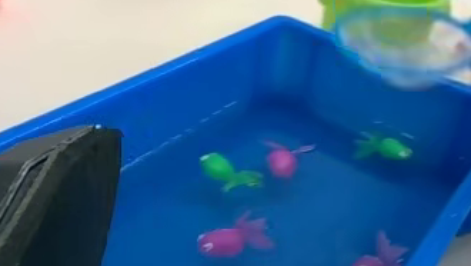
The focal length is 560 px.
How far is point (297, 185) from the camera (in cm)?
33.5
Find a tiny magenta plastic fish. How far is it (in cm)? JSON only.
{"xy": [281, 158], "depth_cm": 35.0}
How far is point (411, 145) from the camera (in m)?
0.357
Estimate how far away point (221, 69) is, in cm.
34.8
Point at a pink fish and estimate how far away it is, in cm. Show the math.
Location: (224, 242)
Edges: (197, 243), (265, 229)
Apparent span = sqrt((265 - 197)^2 + (243 - 229)^2) = 69 px
Physical span ≈ 3.7 cm
Depth = focal length * physical span / apparent span = 560 * 3.7 / 69 = 30.0 cm
